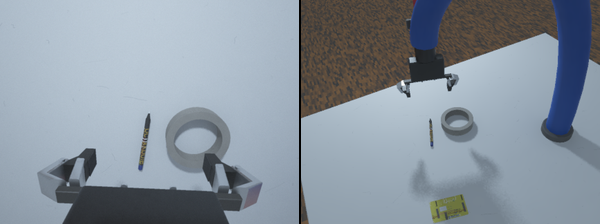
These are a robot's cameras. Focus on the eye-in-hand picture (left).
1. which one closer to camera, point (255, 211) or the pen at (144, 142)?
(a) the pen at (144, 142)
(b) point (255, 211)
a
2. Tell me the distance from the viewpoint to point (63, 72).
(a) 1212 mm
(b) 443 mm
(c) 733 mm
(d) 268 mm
d
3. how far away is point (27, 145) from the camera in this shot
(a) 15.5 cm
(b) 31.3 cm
b
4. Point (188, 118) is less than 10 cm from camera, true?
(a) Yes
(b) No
b
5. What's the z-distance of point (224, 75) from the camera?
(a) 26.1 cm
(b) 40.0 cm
a
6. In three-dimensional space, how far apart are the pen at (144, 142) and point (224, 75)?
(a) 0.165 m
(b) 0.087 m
a
